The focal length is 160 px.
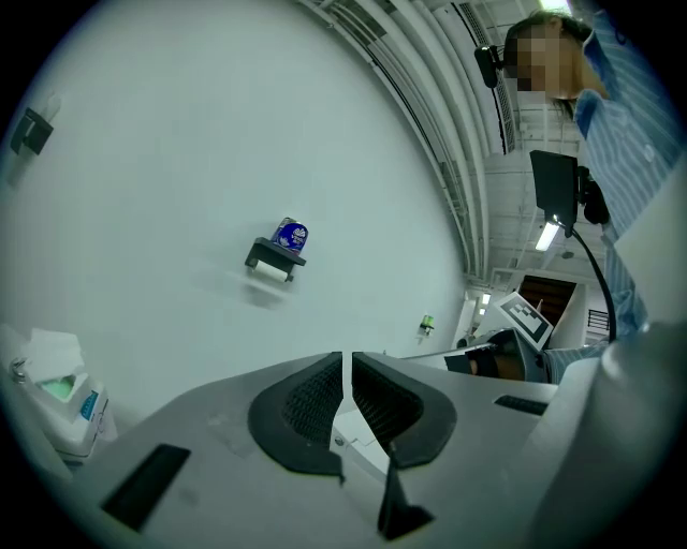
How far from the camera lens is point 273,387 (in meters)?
0.060

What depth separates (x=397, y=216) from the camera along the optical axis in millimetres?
1066

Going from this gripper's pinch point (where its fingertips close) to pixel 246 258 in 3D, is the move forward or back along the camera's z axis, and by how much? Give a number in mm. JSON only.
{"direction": "forward", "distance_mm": 385}

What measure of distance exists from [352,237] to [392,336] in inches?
34.52

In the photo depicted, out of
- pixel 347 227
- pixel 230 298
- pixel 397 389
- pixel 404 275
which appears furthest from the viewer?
pixel 404 275

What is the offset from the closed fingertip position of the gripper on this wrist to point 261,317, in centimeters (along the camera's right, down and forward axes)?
(-32.3, 11.1, 44.1)

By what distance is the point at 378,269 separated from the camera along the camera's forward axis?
982 millimetres

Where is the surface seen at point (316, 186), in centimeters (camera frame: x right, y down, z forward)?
(-12.8, -37.2, 63.0)

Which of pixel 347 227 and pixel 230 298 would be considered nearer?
pixel 230 298

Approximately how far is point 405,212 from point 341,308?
33.40 inches

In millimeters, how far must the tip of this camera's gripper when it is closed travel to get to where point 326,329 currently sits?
704

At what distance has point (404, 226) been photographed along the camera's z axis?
1141 millimetres

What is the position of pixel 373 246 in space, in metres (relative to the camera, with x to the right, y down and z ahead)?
(0.154, -0.161, 0.923)

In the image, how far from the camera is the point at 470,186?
51.33 inches

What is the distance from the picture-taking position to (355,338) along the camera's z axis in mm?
928

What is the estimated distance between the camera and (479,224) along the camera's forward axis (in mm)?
1871

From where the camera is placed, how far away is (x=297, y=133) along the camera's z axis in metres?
0.528

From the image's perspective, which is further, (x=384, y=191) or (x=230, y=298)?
(x=384, y=191)

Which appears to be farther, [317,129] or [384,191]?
[384,191]

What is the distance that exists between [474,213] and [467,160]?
0.681 m

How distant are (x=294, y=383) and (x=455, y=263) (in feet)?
9.997

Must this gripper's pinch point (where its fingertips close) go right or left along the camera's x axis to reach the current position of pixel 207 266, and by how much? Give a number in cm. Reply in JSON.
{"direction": "left", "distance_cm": 43.8}

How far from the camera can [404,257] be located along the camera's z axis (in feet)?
3.889

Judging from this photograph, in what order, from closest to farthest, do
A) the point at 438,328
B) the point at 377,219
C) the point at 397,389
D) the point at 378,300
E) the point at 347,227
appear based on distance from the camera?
the point at 397,389
the point at 347,227
the point at 377,219
the point at 378,300
the point at 438,328

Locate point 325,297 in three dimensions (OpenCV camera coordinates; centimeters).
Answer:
(-9.5, 11.0, 74.1)

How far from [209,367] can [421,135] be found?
1.971 meters

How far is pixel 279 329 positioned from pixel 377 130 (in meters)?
1.266
